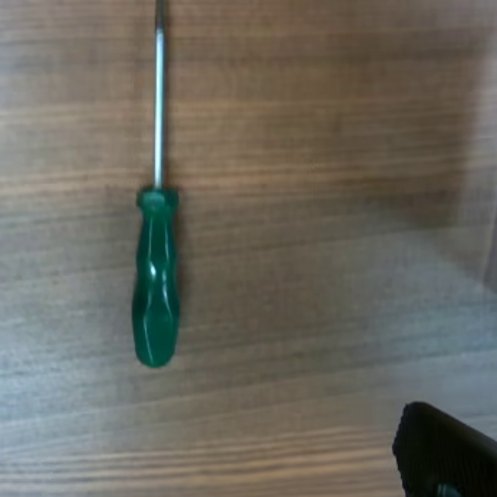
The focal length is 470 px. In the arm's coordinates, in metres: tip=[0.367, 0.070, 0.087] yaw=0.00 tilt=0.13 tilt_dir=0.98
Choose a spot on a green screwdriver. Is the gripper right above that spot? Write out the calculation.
Green screwdriver: at (155, 295)
Going straight down, the gripper lands at: (161, 274)
Offset right in the picture ≈ -0.002 m
Offset up in the picture ≈ -0.008 m
Picture right, in the arm's axes = (cos(yaw), sin(yaw)) = (cos(0.00), sin(0.00)) = (1.000, 0.000)
Picture up, in the arm's axes = (-sin(yaw), cos(yaw)) = (0.000, 1.000)
Move = offset right × picture right + offset up × picture up = -0.002 × (1.000, 0.000) + (-0.008) × (0.000, 1.000) = (-0.002, -0.008) m
Goal = tip + move = (0.367, 0.070) + (-0.002, -0.008) = (0.365, 0.062) m
Length of the move = √((-0.002)² + (-0.008)²) = 0.008 m
Lined up (within 0.02 m)? 0.008 < 0.02, so yes
